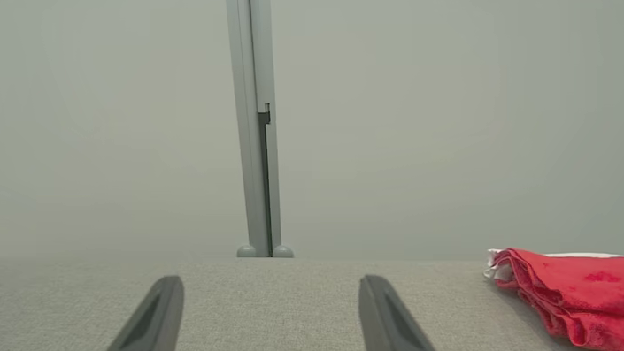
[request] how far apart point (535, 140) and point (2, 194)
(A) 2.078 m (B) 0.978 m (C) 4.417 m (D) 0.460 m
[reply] B
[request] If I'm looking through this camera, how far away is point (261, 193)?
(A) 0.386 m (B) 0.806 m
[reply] B
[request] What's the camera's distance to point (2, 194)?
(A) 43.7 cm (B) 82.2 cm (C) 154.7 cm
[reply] B
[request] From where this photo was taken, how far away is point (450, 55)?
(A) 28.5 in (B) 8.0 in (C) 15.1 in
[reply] A
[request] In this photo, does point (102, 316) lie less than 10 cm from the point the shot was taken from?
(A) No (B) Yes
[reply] A
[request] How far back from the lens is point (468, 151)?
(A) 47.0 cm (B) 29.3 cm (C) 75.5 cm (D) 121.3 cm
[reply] C
